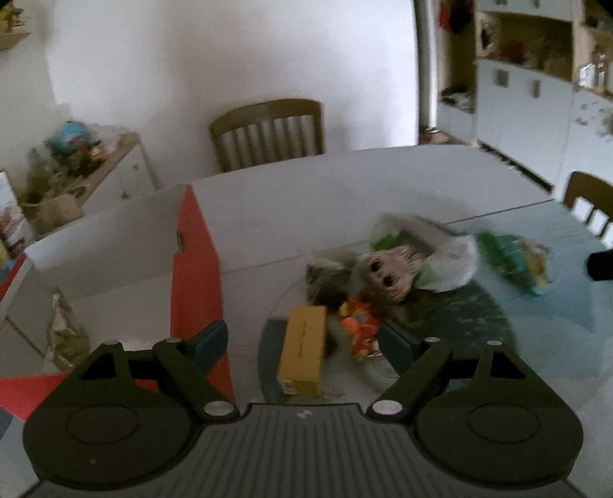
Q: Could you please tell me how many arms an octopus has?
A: An octopus has eight arms.
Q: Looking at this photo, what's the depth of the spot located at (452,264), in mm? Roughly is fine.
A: 244 mm
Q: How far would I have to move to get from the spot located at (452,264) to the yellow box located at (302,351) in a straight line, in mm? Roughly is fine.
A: 159 mm
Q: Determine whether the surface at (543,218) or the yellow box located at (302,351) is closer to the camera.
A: the yellow box located at (302,351)
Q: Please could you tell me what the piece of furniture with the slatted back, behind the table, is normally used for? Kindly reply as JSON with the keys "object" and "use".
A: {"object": "chair", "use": "sitting on"}
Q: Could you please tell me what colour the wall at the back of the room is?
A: The wall is white.
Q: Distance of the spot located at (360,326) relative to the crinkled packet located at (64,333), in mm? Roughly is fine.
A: 296 mm
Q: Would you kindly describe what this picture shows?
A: A black two-jawed gripper is held over a table with an open red-and-white box on the left and a group of small items and packets in the middle, in a room with wooden chairs and white cabinets.
